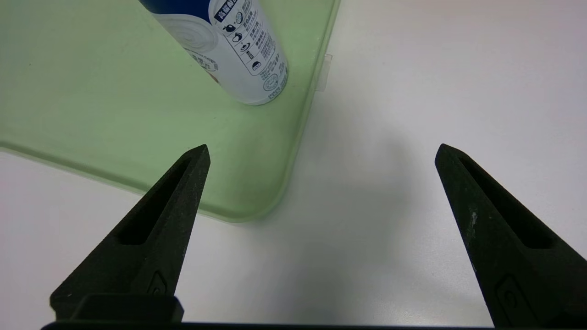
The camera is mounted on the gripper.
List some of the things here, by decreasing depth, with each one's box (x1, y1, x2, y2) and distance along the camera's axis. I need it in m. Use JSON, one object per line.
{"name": "green plastic tray", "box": [0, 0, 339, 222], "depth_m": 0.264}
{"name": "white and blue can", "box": [139, 0, 288, 105], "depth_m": 0.152}

